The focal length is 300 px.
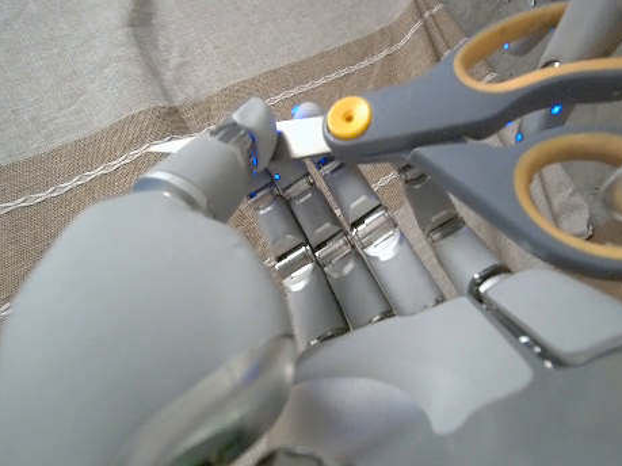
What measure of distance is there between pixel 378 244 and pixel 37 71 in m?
0.568

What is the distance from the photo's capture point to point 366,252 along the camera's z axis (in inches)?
4.23

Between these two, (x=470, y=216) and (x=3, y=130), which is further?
(x=470, y=216)

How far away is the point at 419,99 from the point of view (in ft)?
0.303

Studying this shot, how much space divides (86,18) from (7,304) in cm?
38.9

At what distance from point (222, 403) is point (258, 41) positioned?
633 millimetres

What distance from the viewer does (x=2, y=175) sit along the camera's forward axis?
406mm

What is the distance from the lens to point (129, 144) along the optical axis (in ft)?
1.463

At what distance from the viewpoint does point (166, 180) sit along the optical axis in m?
0.079

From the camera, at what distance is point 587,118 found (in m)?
0.574

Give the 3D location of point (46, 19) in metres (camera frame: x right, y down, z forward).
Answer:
(-0.378, -0.283, 0.484)

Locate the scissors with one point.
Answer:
(508, 117)

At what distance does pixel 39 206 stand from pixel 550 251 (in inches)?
20.20

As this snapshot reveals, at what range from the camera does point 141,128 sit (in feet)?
1.495

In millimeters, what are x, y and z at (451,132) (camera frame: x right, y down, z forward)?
(43, -28, 89)

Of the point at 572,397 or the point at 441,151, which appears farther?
the point at 441,151

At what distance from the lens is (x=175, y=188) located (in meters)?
0.079

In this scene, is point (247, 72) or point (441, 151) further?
point (247, 72)
